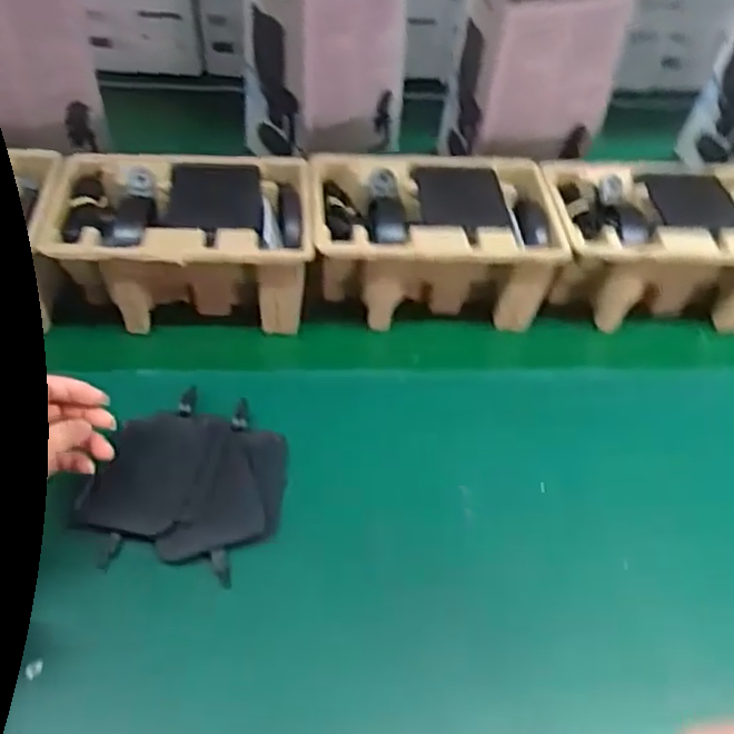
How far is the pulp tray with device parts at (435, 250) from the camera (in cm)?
71.6
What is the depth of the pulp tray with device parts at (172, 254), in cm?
69.7
